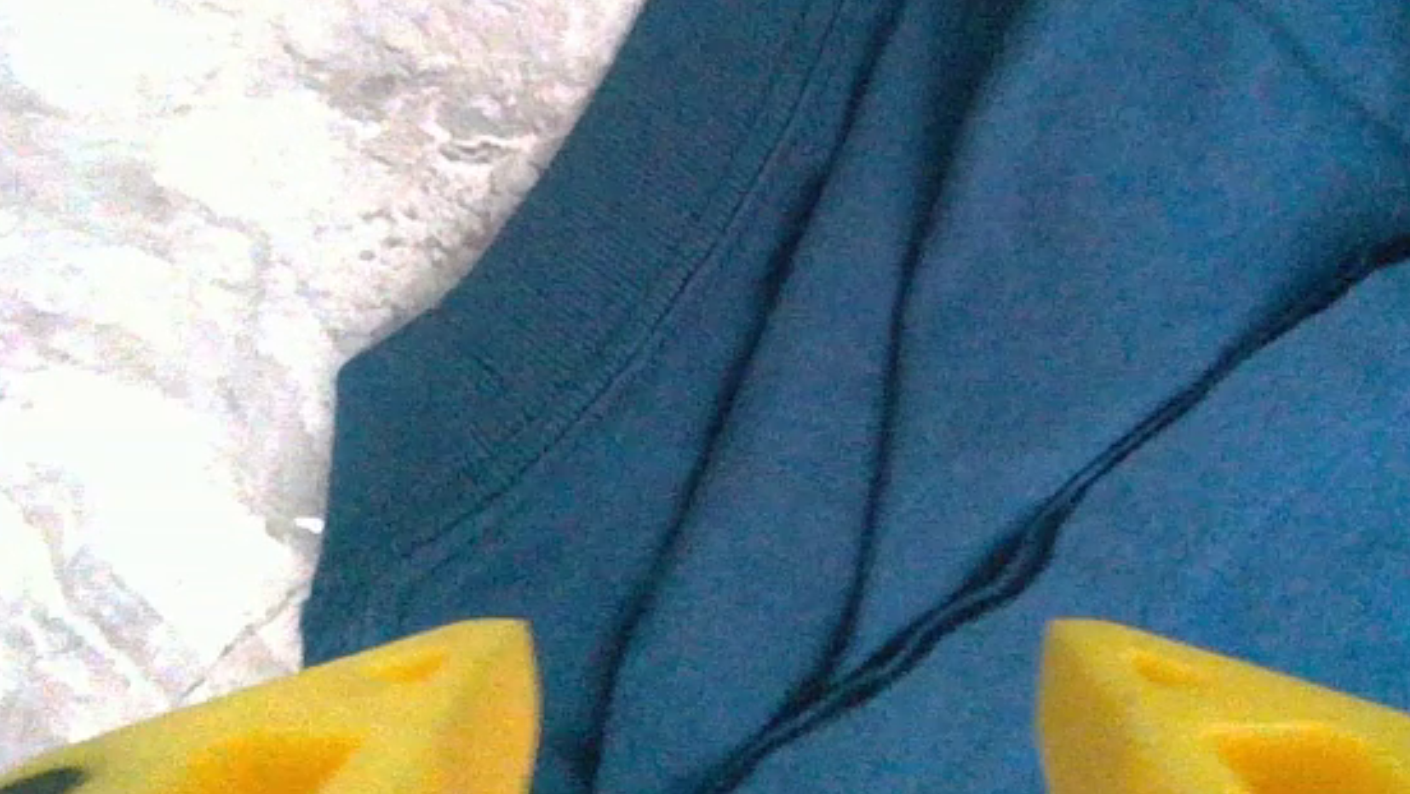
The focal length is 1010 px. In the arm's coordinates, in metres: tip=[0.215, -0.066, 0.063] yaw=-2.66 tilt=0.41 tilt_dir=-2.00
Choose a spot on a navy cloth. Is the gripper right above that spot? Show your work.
Navy cloth: at (1051, 223)
Spot straight below the gripper: (672, 490)
Error right in the picture: about 0.053 m
Error up in the picture: about 0.035 m
Picture right, in the arm's axes = (cos(yaw), sin(yaw)) = (cos(-2.66), sin(-2.66)) = (-0.886, -0.463)
Picture up, in the arm's axes = (-sin(yaw), cos(yaw)) = (0.463, -0.886)
Move = error right * picture right + error up * picture up = 0.053 * (-0.886, -0.463) + 0.035 * (0.463, -0.886) = (-0.031, -0.056) m
New position = tip + move = (0.215, -0.066) + (-0.031, -0.056) = (0.184, -0.122) m
Length of the move = sqrt((-0.031)^2 + (-0.056)^2) = 0.064 m
Lined up (within 0.02 m)? 0.064 >= 0.02, so no
